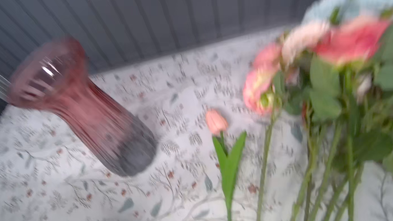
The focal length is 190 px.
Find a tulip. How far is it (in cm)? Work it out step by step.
Position in the image: (217, 121)
Edges: (209, 109), (221, 131)
Span in pixels = sqrt((221 - 209)**2 + (131 - 109)**2) = 25 px
Actual span ~ 4.3 cm
Depth = focal length * actual span / span in pixels = 190 * 4.3 / 25 = 32.7 cm
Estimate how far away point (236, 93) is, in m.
0.381
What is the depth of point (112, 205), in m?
0.352
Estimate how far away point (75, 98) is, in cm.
22.3
